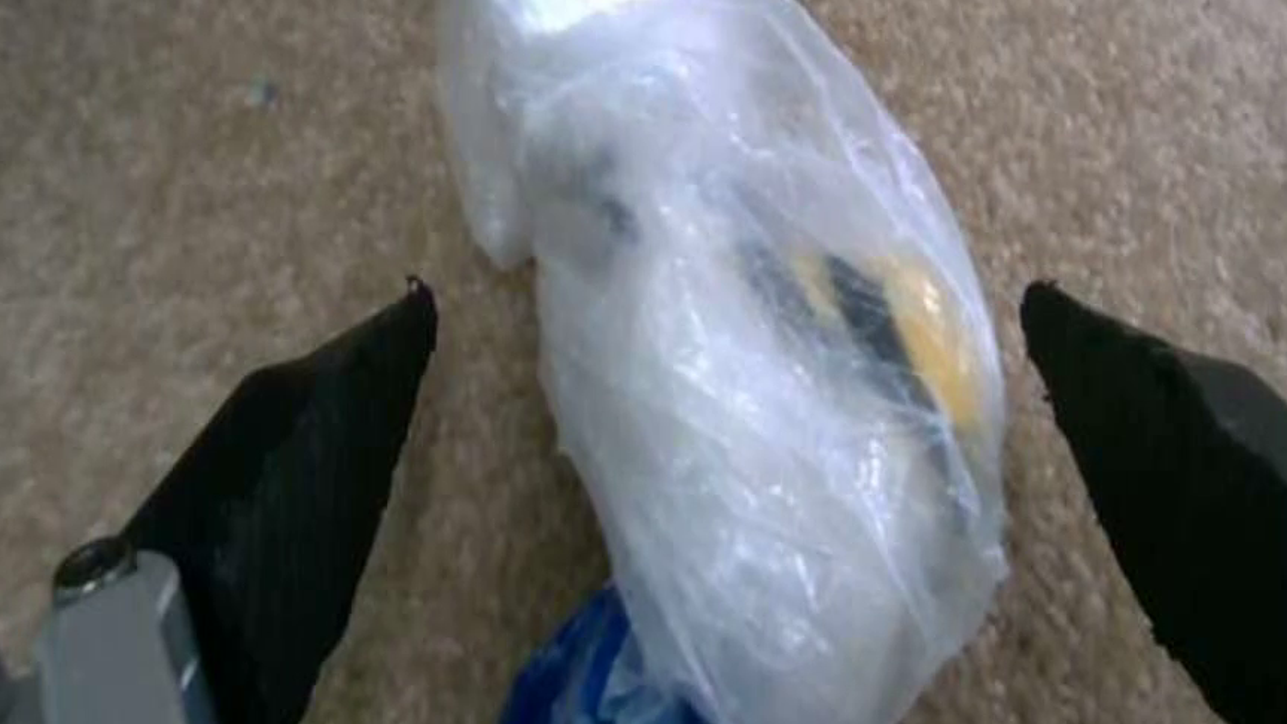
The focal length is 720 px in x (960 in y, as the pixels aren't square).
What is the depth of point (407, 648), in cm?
10.8
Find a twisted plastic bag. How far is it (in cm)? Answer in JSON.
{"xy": [770, 370], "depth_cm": 6.9}
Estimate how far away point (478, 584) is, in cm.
11.2
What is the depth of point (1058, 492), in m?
0.12
